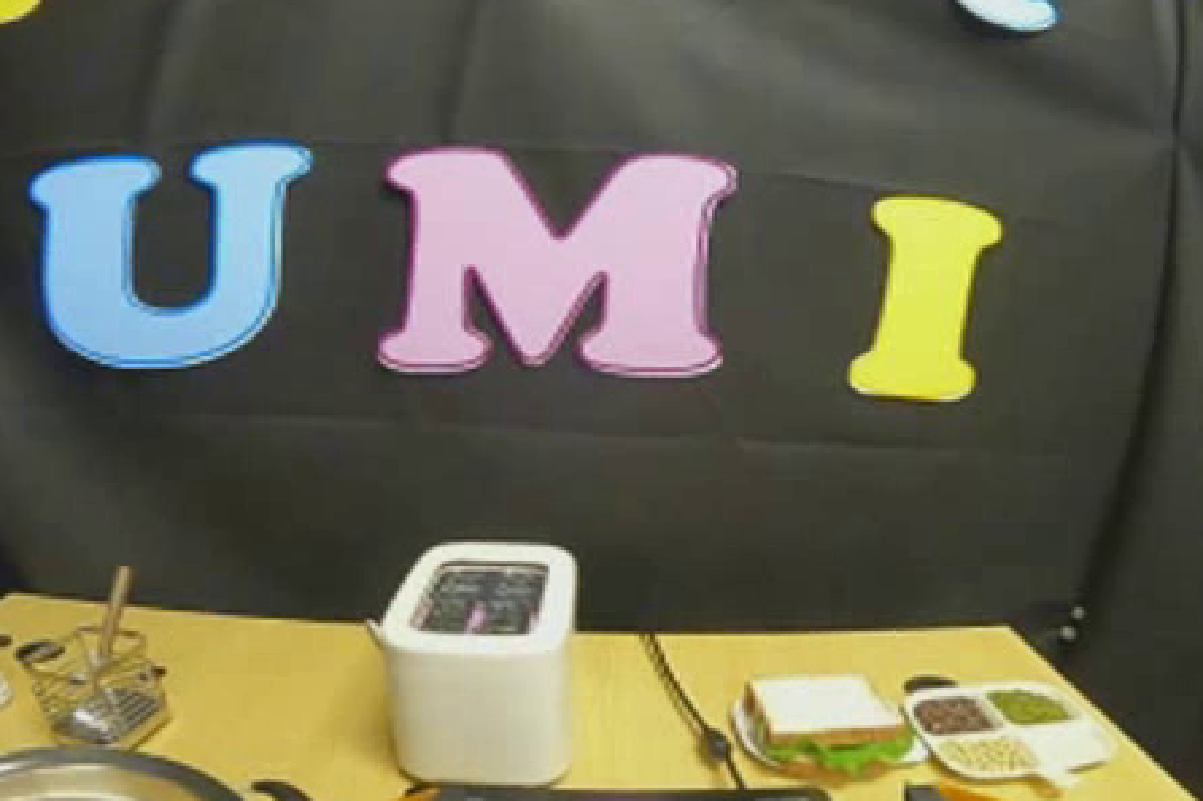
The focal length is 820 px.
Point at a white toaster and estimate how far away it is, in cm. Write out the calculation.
Position in the image: (470, 629)
Edges: (385, 661), (569, 666)
Size in the image = √((569 − 385)² + (666 − 661)²) = 184 px
True size ≈ 12.0 cm
Distance from the camera = focal length × true size ÷ size in the image = 820 × 12.0 ÷ 184 = 53.5 cm
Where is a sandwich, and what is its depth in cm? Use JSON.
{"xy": [818, 724], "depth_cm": 59.3}
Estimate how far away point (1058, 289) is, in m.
0.834
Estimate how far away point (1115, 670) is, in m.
0.939
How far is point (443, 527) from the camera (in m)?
0.818
